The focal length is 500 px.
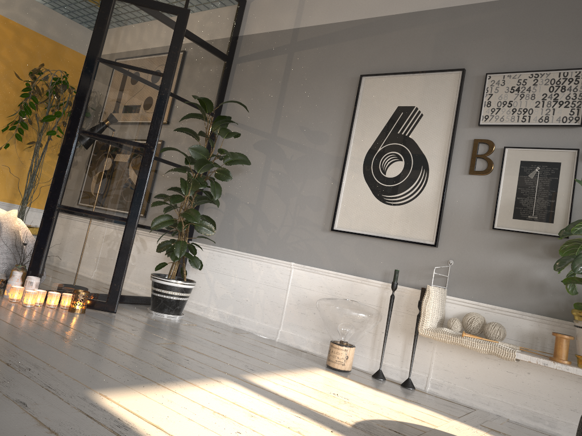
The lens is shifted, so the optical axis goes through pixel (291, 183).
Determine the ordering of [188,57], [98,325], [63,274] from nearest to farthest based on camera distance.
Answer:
[98,325], [63,274], [188,57]

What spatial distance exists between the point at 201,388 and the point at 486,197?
6.76 ft

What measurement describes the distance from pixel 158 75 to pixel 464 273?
2.55 meters

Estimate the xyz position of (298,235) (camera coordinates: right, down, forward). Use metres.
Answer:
(0.06, 0.41, 3.94)

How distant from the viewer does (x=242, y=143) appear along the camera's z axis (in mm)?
4520

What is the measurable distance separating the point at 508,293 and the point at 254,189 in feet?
7.13

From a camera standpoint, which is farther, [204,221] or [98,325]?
[204,221]

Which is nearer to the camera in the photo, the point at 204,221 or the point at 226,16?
the point at 204,221

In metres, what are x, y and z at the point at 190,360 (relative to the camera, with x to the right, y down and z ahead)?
(-0.53, 0.94, 2.66)

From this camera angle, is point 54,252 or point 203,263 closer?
point 54,252

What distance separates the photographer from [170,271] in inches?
156

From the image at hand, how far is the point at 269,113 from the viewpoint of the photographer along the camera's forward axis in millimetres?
4422

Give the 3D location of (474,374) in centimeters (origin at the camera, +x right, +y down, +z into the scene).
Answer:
(109, 113, 298)

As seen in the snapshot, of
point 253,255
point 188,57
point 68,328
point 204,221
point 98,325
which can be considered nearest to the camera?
point 68,328

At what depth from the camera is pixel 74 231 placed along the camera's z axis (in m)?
3.54

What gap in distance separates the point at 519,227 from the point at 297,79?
7.18ft

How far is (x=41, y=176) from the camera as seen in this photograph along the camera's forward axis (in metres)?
6.14

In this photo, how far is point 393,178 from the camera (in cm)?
356

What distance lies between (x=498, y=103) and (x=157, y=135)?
7.78ft

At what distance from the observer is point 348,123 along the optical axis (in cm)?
392

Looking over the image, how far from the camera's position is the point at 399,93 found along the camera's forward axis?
369 cm

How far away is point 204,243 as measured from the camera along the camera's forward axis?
4.51 meters

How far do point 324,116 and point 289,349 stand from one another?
5.95ft
